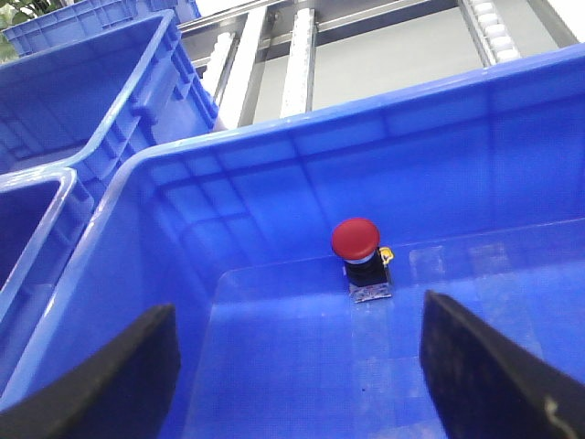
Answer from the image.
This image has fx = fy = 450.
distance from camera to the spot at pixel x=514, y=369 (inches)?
About 3 in.
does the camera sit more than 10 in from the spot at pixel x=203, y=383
Yes.
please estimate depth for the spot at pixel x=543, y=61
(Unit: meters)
About 0.29 m.
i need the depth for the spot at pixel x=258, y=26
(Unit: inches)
About 35 in.
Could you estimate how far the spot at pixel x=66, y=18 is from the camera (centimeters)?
About 131 cm.
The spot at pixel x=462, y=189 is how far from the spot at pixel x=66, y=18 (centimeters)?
About 134 cm.
